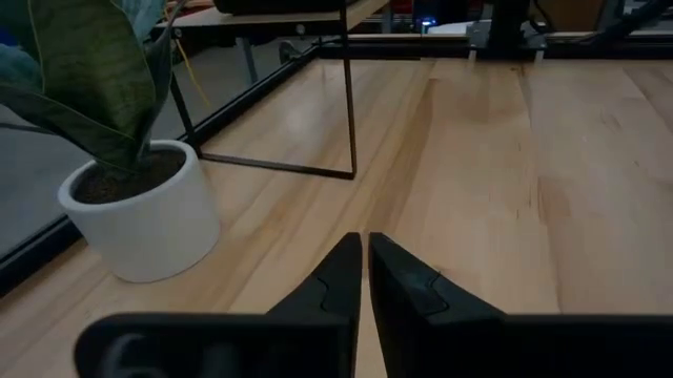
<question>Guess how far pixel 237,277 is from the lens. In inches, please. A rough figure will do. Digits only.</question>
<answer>10</answer>
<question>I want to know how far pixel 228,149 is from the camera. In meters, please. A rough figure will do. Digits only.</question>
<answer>0.41</answer>
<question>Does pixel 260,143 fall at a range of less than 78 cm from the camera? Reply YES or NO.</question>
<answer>YES</answer>
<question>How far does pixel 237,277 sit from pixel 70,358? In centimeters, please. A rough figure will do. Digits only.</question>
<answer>11</answer>
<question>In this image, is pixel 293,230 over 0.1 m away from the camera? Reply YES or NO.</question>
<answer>YES</answer>
